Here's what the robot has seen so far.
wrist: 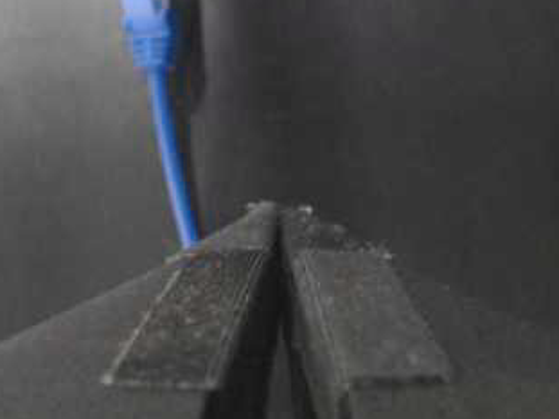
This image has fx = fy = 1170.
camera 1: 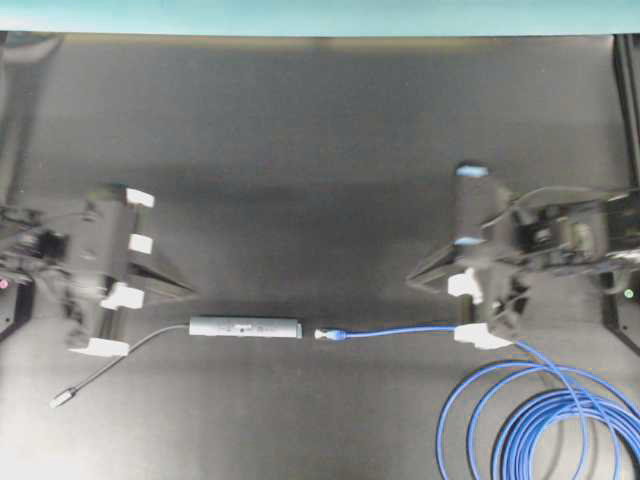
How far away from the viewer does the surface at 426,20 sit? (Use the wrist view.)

approximately 11.8 in

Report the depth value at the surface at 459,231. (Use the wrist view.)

approximately 11.5 in

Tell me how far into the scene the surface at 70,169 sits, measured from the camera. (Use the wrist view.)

approximately 11.9 in

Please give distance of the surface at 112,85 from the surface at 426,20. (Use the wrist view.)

approximately 3.3 in

